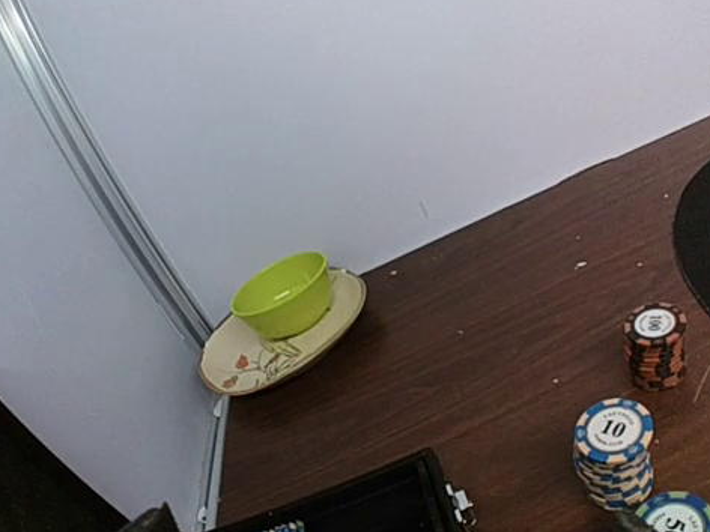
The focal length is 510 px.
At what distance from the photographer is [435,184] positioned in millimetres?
581

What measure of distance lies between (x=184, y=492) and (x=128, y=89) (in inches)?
16.77

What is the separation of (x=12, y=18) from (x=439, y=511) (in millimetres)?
621

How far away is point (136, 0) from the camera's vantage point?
0.466 metres

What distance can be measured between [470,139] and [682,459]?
42.5 cm

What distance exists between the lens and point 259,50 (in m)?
0.506

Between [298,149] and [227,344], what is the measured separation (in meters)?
0.231

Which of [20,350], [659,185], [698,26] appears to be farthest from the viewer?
[698,26]

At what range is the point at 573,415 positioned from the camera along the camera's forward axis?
0.294 metres

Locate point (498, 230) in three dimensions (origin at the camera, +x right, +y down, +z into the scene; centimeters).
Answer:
(15.9, -4.0, 54.6)

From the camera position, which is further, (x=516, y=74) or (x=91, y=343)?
(x=516, y=74)

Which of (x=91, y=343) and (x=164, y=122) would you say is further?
(x=164, y=122)

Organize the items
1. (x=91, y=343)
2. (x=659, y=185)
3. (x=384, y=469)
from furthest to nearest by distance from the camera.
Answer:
(x=659, y=185), (x=91, y=343), (x=384, y=469)

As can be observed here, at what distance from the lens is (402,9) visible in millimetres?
501

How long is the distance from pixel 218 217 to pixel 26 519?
406 mm

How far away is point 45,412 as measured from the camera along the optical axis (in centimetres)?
31.7

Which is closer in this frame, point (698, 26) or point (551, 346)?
point (551, 346)

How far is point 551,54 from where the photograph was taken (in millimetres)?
529

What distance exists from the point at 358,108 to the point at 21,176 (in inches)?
14.05

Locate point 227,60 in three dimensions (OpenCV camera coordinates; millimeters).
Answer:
(-139, -221, 507)

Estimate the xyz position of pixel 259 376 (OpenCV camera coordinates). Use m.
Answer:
(-0.094, 0.108, 0.483)

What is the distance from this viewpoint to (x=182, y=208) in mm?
565

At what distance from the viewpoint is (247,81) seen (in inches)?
20.40
